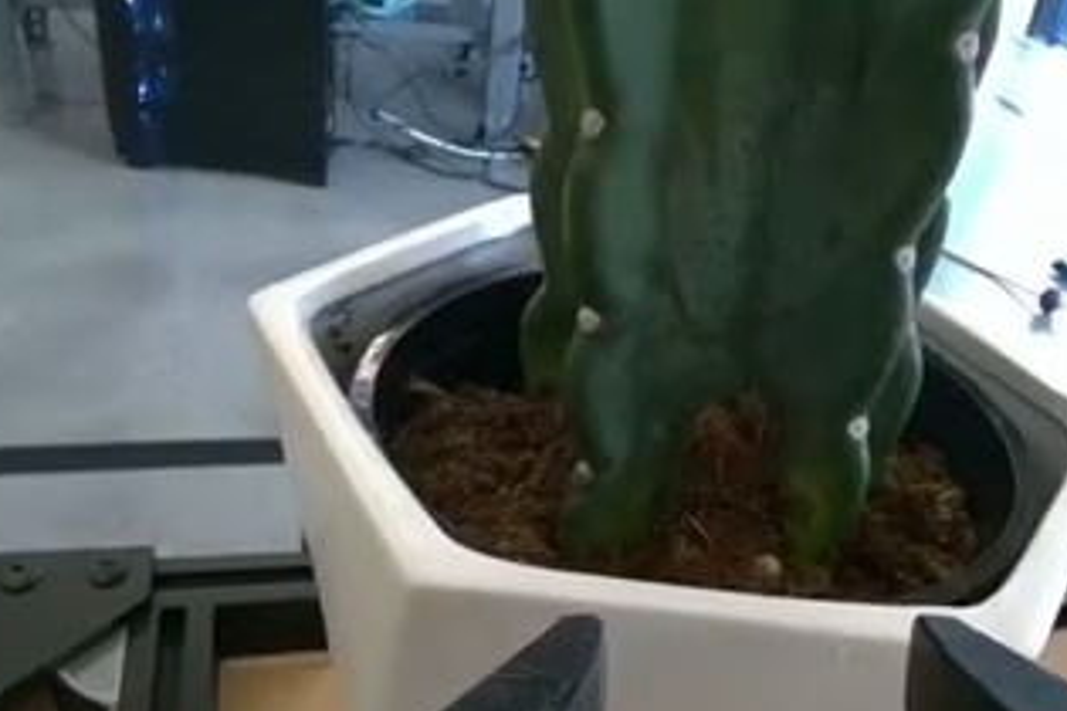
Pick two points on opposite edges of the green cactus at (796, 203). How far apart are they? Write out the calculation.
Physical size ≈ 5.7 cm
Edge pixels: (532, 198), (945, 206)
Size in the image = √((945 − 532)² + (206 − 198)²) = 413 px
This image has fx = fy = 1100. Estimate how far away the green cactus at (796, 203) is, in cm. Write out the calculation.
Distance = focal length × physical size / size in the image = 1100 × 5.7 / 413 = 15.2 cm
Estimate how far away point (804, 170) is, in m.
0.143
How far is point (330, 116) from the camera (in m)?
2.520
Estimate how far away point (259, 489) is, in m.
1.627
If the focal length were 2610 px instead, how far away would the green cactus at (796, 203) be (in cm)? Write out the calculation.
Distance = focal length × physical size / size in the image = 2610 × 5.7 / 413 = 36.0 cm
